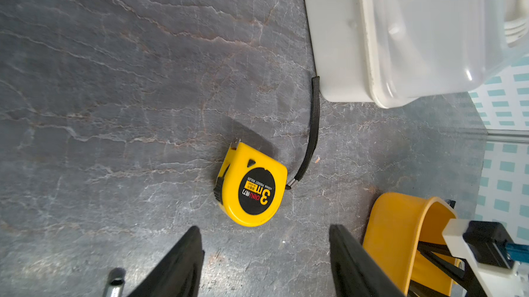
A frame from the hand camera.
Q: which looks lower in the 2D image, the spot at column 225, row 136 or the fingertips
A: the fingertips
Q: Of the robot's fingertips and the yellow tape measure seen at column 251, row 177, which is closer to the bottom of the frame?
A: the robot's fingertips
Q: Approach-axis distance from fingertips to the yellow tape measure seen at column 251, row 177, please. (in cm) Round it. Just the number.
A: 6
